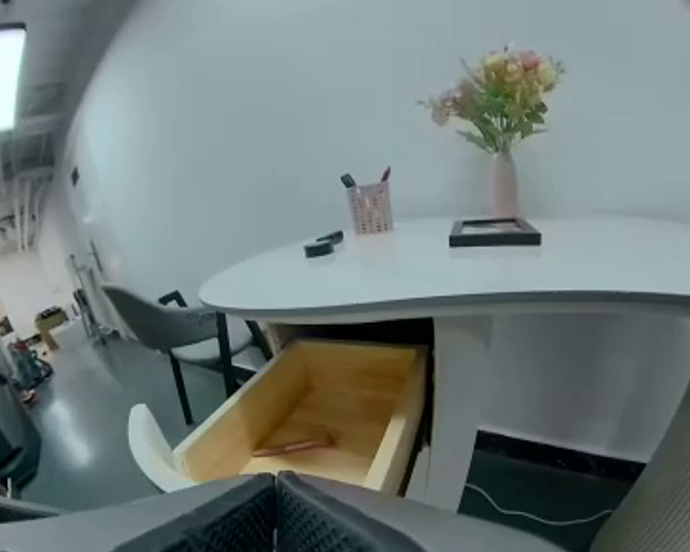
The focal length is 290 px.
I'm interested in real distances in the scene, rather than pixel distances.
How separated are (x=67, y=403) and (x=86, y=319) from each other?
1825 millimetres

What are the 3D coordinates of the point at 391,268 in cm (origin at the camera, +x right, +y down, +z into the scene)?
(5.6, -0.9, 35.6)

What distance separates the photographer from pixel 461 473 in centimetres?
52.9

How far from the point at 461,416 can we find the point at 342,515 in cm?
45.1

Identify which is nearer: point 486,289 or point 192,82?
point 486,289

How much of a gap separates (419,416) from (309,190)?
0.834 metres

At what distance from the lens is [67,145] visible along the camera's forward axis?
7.097 feet

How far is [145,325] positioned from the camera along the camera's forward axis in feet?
2.759

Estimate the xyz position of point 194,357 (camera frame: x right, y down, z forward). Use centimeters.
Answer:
(-59.8, 31.8, 101.1)

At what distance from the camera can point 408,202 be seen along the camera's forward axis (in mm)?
864

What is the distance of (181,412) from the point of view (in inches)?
52.90

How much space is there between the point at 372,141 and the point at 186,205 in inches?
40.92

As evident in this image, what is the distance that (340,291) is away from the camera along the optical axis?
0.987 ft

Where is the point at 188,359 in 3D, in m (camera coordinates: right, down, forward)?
(-0.636, 0.333, 1.027)

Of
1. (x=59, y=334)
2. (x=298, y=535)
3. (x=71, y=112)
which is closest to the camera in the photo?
(x=298, y=535)

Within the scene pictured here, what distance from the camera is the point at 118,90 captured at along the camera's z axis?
4.698 feet

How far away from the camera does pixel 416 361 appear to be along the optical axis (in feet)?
1.298

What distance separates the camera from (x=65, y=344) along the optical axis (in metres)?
3.029

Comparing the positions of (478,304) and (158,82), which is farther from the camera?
(158,82)

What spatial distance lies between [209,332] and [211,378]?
3.250 feet

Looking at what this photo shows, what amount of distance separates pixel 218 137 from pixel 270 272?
0.989 m

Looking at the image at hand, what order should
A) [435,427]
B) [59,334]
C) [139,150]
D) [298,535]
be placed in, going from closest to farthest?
[298,535], [435,427], [139,150], [59,334]

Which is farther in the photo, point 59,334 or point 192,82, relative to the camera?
point 59,334
